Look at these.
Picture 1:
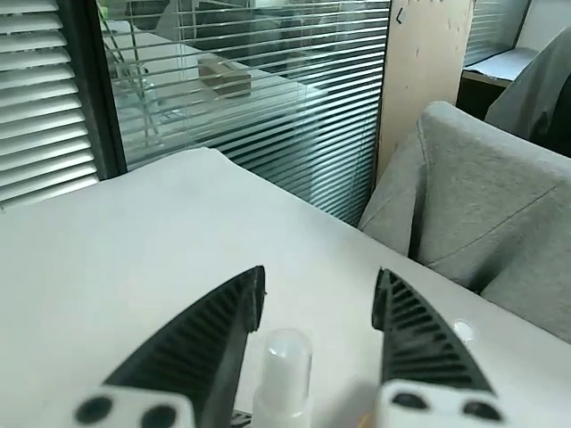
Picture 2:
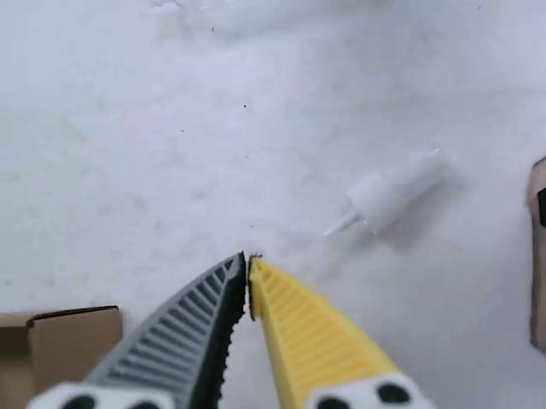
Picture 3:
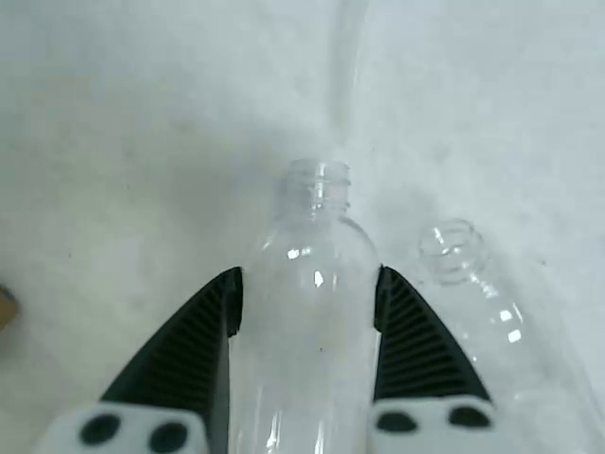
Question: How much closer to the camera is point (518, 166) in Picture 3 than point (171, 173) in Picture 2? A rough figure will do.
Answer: 0.09 m

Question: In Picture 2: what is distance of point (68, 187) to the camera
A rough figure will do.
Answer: ~0.25 m

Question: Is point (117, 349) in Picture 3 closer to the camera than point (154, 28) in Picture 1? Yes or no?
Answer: yes

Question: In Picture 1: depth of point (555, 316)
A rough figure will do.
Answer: ~0.44 m

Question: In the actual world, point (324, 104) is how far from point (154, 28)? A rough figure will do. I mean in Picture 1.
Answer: ~0.48 m

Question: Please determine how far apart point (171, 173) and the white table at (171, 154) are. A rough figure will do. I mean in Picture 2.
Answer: ~0.01 m

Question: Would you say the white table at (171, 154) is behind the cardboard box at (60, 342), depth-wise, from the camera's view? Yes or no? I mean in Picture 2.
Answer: yes

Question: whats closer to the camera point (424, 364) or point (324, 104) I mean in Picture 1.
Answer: point (424, 364)

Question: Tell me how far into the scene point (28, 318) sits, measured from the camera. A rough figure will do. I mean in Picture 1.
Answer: ~0.42 m

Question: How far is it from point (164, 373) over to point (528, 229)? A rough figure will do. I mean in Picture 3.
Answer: ~0.12 m

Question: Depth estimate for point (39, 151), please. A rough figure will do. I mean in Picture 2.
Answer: ~0.27 m

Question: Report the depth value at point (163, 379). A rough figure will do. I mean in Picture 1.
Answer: ~0.08 m

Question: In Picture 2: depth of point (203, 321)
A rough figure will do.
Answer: ~0.10 m

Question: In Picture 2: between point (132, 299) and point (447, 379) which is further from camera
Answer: point (132, 299)

